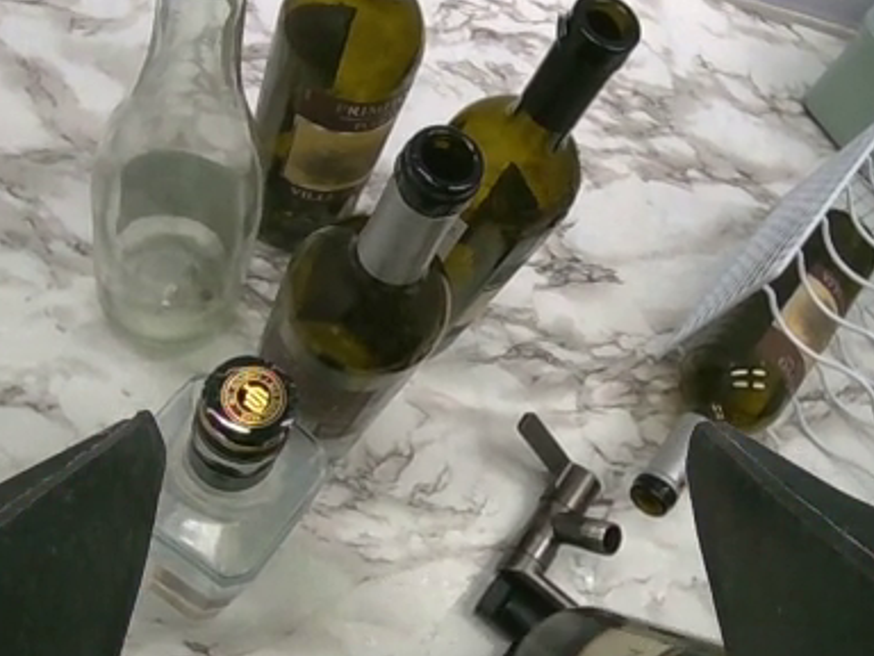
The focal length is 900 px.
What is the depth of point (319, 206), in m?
0.53
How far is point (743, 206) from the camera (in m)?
0.75
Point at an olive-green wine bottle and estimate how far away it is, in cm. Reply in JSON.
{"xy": [344, 60], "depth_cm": 43.1}
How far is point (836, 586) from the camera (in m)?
0.09
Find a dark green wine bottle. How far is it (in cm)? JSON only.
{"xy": [520, 133], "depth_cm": 40.2}
